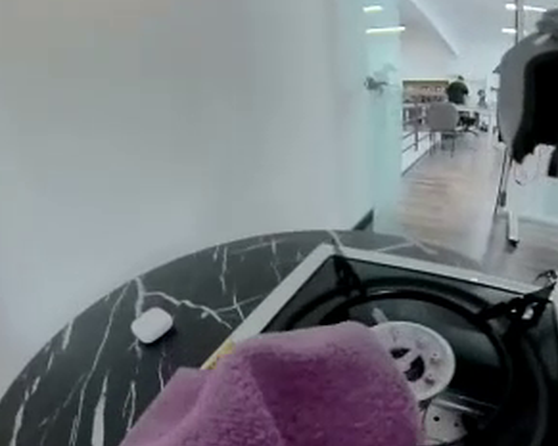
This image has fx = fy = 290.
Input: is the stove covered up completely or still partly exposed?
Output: It's still partly exposed, with the cloth over only part of it.
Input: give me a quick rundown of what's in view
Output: A dark round table holds a portable gas stove, with a purple cloth in front of it and a small white rounded object off to the left. Behind it there's a plain pale wall and a glass panel. On the right it opens into a bright office with a wood-look floor, a chair and someone in dark clothing further back.
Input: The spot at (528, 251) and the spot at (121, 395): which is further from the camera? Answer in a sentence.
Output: Between the spot at (528, 251) and the spot at (121, 395), the object deeper in the scene is the spot at (528, 251).
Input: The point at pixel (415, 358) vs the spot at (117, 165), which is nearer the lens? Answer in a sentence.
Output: Between the point at pixel (415, 358) and the spot at (117, 165), the one closer to the camera is the point at pixel (415, 358).
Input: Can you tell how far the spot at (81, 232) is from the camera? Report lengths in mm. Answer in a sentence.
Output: The estimated depth of the spot at (81, 232) from the camera is 664 mm.
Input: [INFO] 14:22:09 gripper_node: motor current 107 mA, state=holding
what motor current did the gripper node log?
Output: 107 mA
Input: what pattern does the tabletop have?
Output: White marble-like veins on black
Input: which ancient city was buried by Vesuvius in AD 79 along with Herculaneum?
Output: Pompeii was buried in that eruption.
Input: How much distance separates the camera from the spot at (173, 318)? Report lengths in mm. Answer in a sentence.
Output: The photo places the spot at (173, 318) at a depth of 387 mm.
